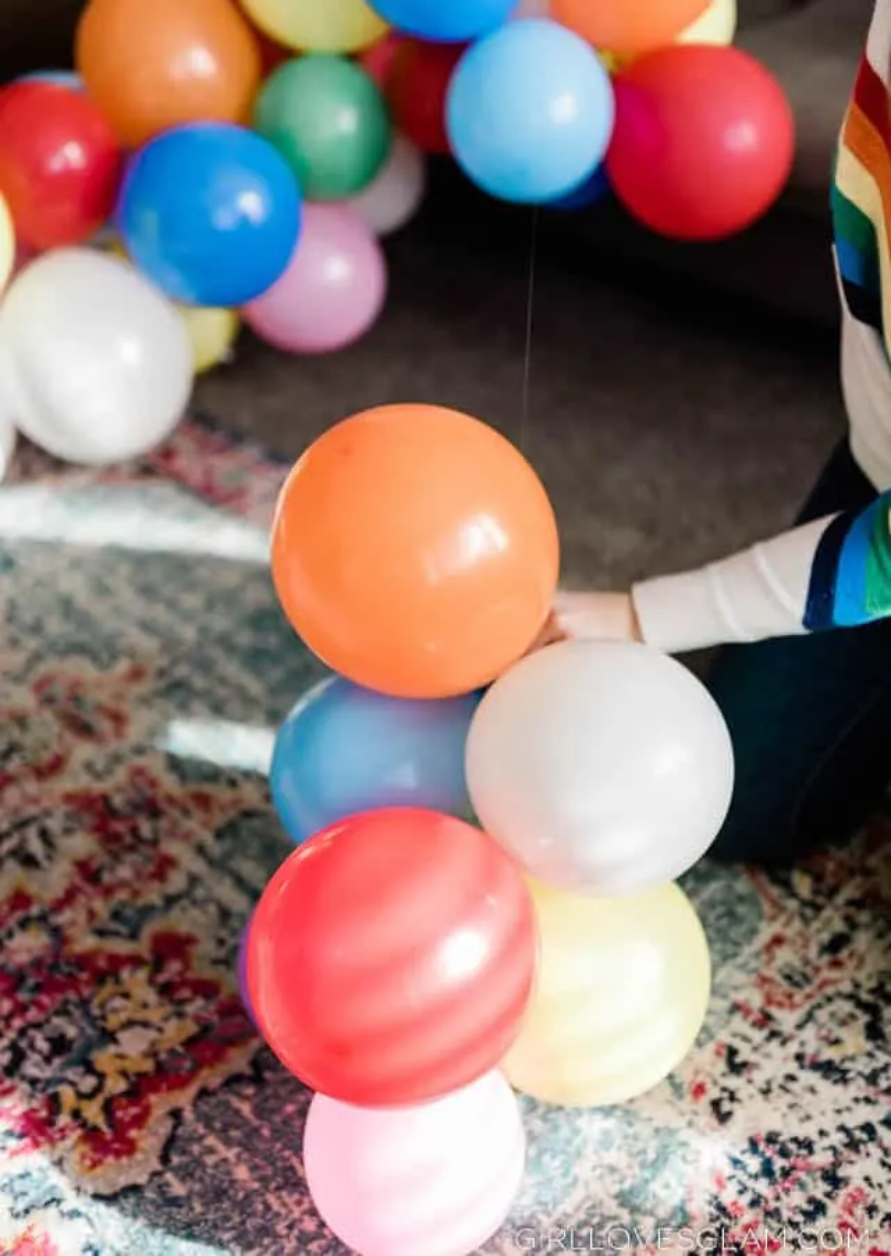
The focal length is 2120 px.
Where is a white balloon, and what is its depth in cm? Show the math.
Location: (600, 766)
Edges: (472, 724), (728, 808)
Size in the image = sqrt((728 - 472)^2 + (808 - 724)^2) = 269 px
Actual size ≈ 20.4 cm
Depth = focal length * actual size / size in the image = 2120 * 20.4 / 269 = 160.8 cm
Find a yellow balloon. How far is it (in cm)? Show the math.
Location: (611, 996)
Edges: (558, 1104), (667, 884)
Size in the image = sqrt((667 - 558)^2 + (1104 - 884)^2) = 246 px
Actual size ≈ 19.9 cm
Depth = focal length * actual size / size in the image = 2120 * 19.9 / 246 = 171.5 cm
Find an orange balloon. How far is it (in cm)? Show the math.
Location: (416, 550)
Edges: (344, 419), (489, 681)
Size in the image = sqrt((489 - 344)^2 + (681 - 419)^2) = 299 px
Actual size ≈ 22.7 cm
Depth = focal length * actual size / size in the image = 2120 * 22.7 / 299 = 160.9 cm
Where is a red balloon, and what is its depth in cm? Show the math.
Location: (393, 958)
Edges: (309, 1086), (474, 830)
Size in the image = sqrt((474 - 309)^2 + (1086 - 830)^2) = 305 px
Actual size ≈ 22.1 cm
Depth = focal length * actual size / size in the image = 2120 * 22.1 / 305 = 153.6 cm
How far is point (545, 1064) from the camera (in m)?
1.73
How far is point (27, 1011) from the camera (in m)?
1.92
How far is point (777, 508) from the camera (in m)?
2.59
